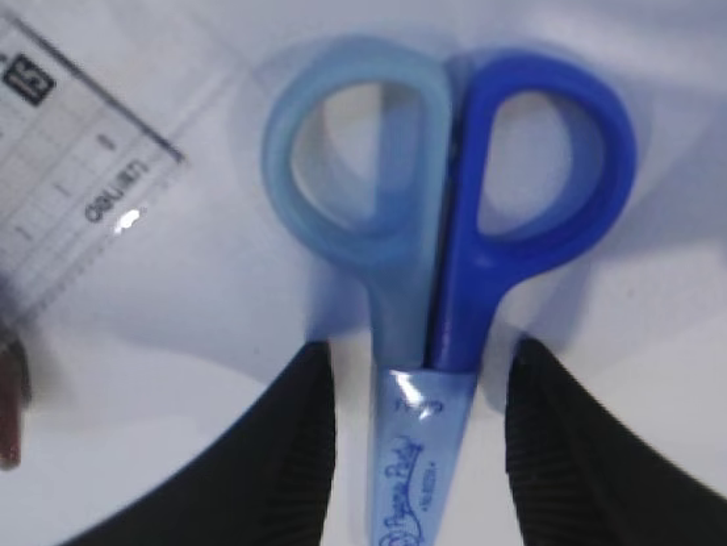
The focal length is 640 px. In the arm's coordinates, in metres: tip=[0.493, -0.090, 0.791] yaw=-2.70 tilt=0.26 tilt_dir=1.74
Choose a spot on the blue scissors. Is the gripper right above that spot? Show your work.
Blue scissors: pixel (441, 263)
Where the gripper would land: (416, 360)
Gap right in the picture ≈ 0.004 m
Gap up in the picture ≈ 0.027 m
Picture right, in the arm's axes = (cos(yaw), sin(yaw)) = (cos(-2.70), sin(-2.70)) = (-0.904, -0.427)
Picture up, in the arm's axes = (-sin(yaw), cos(yaw)) = (0.427, -0.904)
Move = gap right * picture right + gap up * picture up = 0.004 * (-0.904, -0.427) + 0.027 * (0.427, -0.904) = (0.008, -0.026) m
Target = tip + move = (0.493, -0.090) + (0.008, -0.026) = (0.501, -0.116) m
Length of the move = sqrt(0.008^2 + (-0.026)^2) = 0.027 m
Lined up (within 0.02 m)? 0.027 >= 0.02, so no
